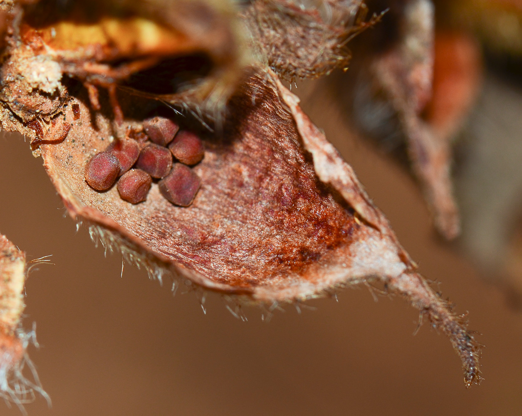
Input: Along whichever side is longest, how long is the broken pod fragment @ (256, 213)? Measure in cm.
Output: 1.4 centimeters
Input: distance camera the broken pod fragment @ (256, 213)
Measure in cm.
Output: 2.0 centimeters
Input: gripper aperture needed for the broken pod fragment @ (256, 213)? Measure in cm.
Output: 0.6 centimeters
